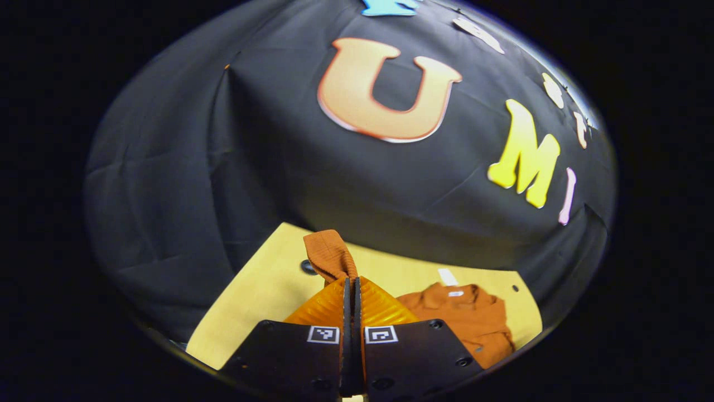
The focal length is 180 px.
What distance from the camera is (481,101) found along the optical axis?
27.7 centimetres

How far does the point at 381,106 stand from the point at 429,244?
40.9cm

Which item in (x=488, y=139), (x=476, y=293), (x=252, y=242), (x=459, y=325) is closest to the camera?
(x=459, y=325)

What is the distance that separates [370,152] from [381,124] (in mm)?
70

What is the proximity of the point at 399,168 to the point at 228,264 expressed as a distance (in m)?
0.632

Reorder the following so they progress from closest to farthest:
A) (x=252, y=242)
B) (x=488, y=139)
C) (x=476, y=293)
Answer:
(x=488, y=139), (x=476, y=293), (x=252, y=242)

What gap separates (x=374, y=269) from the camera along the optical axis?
1.398ft

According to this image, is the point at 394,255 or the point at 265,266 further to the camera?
the point at 394,255

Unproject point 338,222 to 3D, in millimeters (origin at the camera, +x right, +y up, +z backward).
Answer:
(-42, -50, -449)

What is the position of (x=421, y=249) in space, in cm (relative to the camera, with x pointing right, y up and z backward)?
(19.0, -14.5, -47.3)

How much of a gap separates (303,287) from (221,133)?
448mm

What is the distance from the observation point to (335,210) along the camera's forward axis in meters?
0.427

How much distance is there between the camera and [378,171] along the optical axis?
36.3 cm

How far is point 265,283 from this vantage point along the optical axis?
288 mm

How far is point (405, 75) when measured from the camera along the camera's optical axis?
274 mm

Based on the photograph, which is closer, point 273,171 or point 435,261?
point 273,171

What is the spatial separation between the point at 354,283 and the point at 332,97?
36.2 cm

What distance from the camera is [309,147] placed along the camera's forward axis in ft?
1.127

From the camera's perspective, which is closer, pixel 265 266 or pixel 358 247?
pixel 265 266

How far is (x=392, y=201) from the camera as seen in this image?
0.393 metres

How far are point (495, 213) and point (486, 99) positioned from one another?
340 mm

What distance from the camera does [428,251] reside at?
1.555 feet

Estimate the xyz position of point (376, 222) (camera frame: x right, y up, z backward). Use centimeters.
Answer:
(5.2, -4.8, -43.2)
